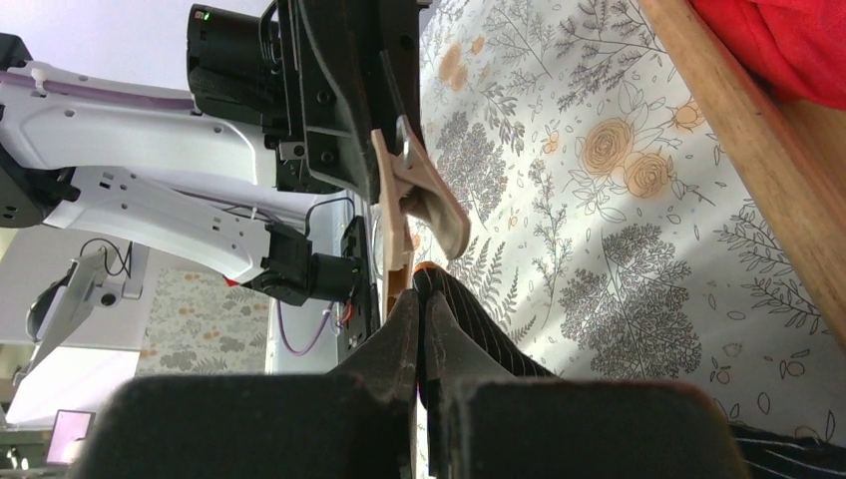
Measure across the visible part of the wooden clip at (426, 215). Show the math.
Actual span ≈ 2.7 cm
Endpoints: (382, 218), (465, 213)
Span in pixels = √((465 − 382)² + (218 − 213)²) = 83 px
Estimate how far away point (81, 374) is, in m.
2.167
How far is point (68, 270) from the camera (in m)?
0.660
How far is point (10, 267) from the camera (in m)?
1.940
